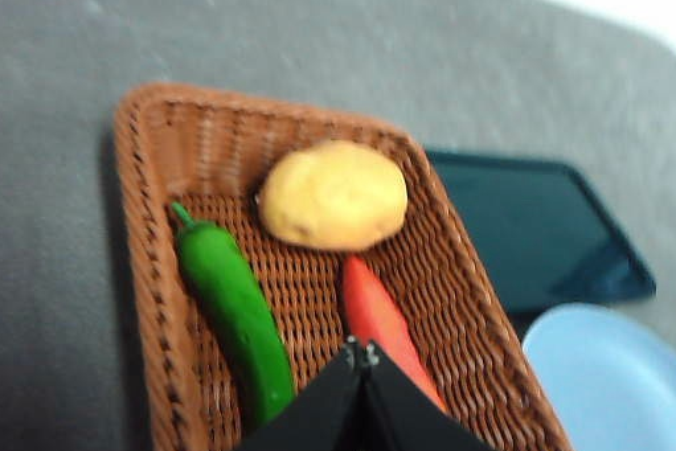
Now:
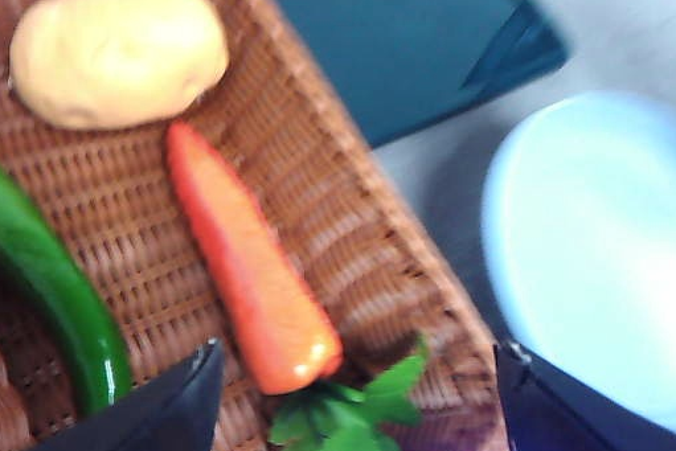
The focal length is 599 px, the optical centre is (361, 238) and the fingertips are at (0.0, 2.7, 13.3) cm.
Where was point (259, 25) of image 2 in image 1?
[436, 200]
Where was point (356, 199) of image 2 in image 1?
[491, 342]
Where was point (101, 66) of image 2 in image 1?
[330, 200]
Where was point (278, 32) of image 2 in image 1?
[448, 208]
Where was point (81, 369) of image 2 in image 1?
[264, 412]
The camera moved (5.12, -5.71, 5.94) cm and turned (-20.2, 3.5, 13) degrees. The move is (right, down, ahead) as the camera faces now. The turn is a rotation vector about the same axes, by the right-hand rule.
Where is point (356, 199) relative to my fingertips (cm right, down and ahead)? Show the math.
In image 1: (491, 342)
Lens distortion: small
With the camera's turn undone = (491, 342) rotated by (20.2, -3.5, -13) degrees = (450, 102)
Disparity in y = 102 - 199 = -97 px
Pixels from centre = 102 - 238 = -136 px
Depth = (focal length * move down - pixels from centre * move ahead) / disparity = (599 * (-5.71) - (-136) * 5.94) / (-97) = (-3420.29 - (-807.84)) / (-97) = -2612.45 / (-97) = 26.9 cm
Right of the camera = (x - centre x) * depth / focal length = (356 - 361) * 26.9 / 599 = -0.2 cm
Down from the camera = (y - centre y) * depth / focal length = (199 - 238) * 26.9 / 599 = -1.8 cm
Offset = (right, down, depth) - fingertips = (-0.2, -1.8, 26.9) - (0.0, 2.7, 13.3) = (-0.2, -4.5, 13.6) cm
Would closing now pinch that exact spot? no
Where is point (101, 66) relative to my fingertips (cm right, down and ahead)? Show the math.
In image 1: (330, 200)
Lens distortion: small
With the camera's turn undone = (330, 200) rotated by (20.2, -3.5, -13) degrees = (255, -12)
Disparity in x = 255 - 101 = 154 px
Pixels from centre = 255 - 361 = -106 px
Depth = (focal length * move right - pixels from centre * move ahead) / disparity = (599 * 5.12 - (-106) * 5.94) / 154 = (3066.88 - (-629.64)) / 154 = 3696.52 / 154 = 24.0 cm
Right of the camera = (x - centre x) * depth / focal length = (101 - 361) * 24.0 / 599 = -10.4 cm
Down from the camera = (y - centre y) * depth / focal length = (66 - 238) * 24.0 / 599 = -6.9 cm
Offset = (right, down, depth) - fingertips = (-10.4, -6.9, 24.0) - (0.0, 2.7, 13.3) = (-10.4, -9.6, 10.7) cm
Would closing now pinch that exact spot? no
